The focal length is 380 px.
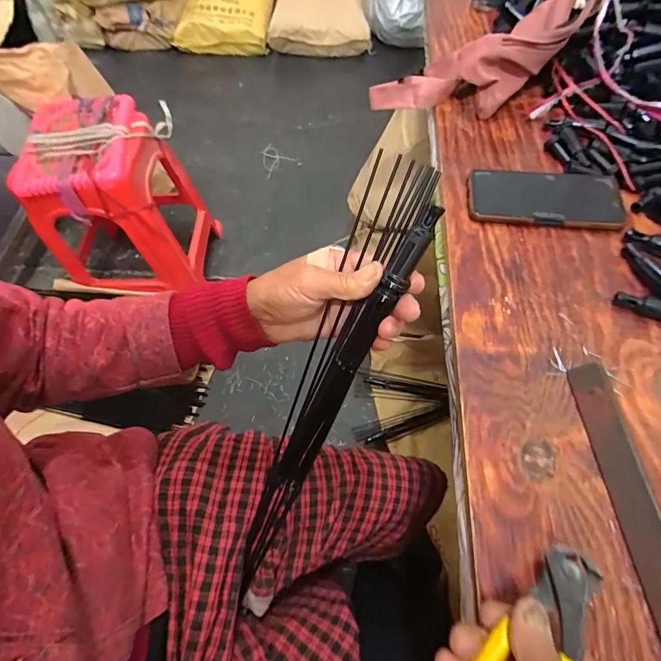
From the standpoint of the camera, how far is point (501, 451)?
0.307 m

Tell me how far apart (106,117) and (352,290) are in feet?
3.760

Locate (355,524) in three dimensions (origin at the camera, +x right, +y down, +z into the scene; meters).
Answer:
(0.033, 0.253, 0.491)

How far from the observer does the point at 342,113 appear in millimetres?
1971

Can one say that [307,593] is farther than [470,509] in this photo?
Yes

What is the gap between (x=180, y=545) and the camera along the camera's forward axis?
0.388 meters

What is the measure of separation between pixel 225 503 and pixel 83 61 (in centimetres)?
155.7

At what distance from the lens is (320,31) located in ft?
7.019

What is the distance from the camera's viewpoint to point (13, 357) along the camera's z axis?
284mm

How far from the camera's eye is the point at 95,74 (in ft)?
4.245

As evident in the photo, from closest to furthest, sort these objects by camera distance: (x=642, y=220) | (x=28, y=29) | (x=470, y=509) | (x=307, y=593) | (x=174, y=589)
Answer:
(x=470, y=509)
(x=174, y=589)
(x=642, y=220)
(x=307, y=593)
(x=28, y=29)

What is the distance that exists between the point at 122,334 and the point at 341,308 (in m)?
0.187

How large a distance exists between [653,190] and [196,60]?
264.9cm

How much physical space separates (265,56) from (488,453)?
2.562 m

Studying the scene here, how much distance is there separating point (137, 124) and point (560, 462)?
3.994ft

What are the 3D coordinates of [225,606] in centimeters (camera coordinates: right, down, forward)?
(-10.4, 27.2, 37.2)

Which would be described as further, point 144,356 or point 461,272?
point 461,272

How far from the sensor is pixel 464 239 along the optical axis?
0.416 m

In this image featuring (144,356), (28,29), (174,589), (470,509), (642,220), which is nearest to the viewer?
(470,509)

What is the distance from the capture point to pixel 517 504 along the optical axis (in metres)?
0.291

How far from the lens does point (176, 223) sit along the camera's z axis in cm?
158.7

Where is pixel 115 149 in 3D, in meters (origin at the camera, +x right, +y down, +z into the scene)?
(-0.545, -0.458, 0.956)

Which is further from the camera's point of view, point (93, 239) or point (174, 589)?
point (93, 239)
